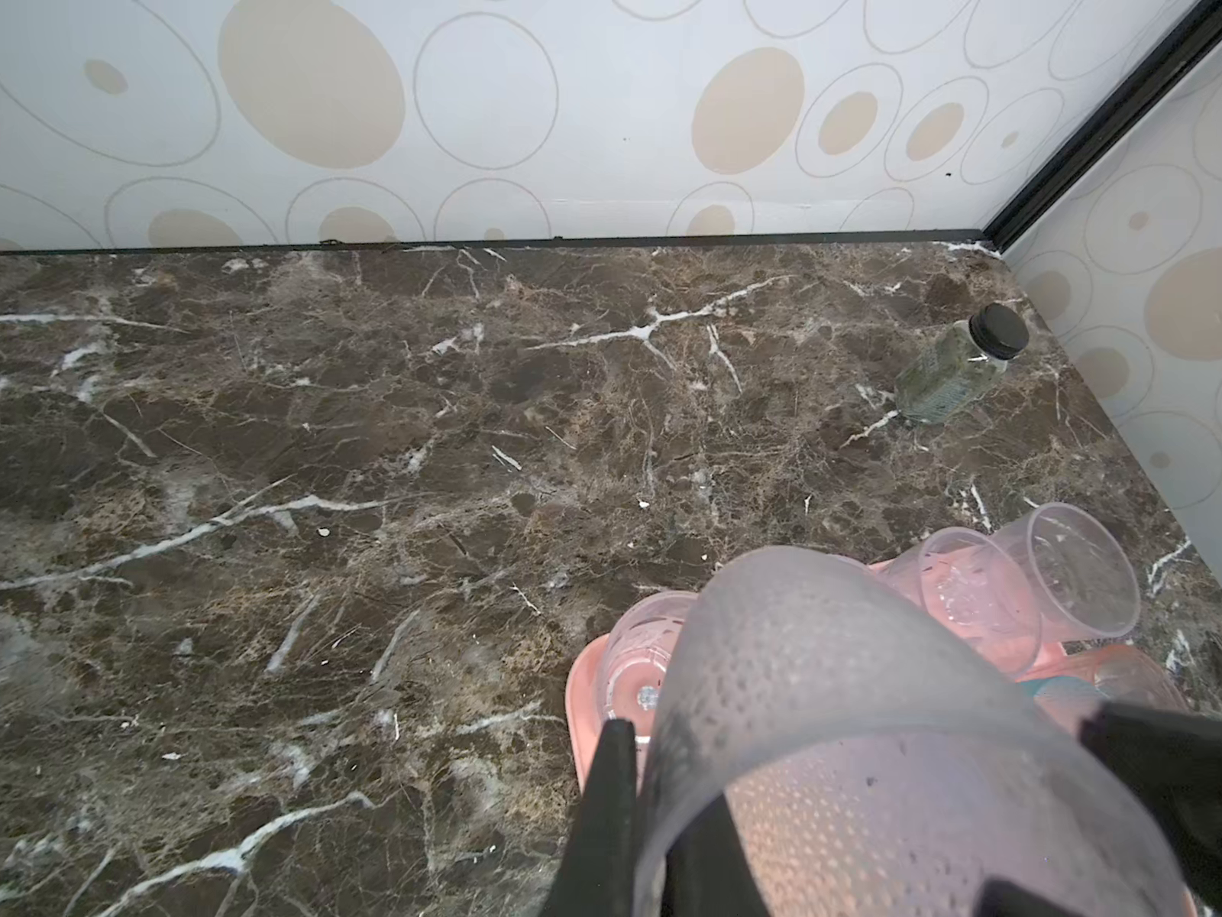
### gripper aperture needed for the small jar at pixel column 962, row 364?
Just about 5.5 centimetres.

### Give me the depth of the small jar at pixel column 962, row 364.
About 41.7 centimetres from the camera.

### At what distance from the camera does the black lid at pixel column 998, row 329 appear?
Looks like 39.7 centimetres.

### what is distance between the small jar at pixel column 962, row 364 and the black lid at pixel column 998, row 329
Just about 3.4 centimetres.

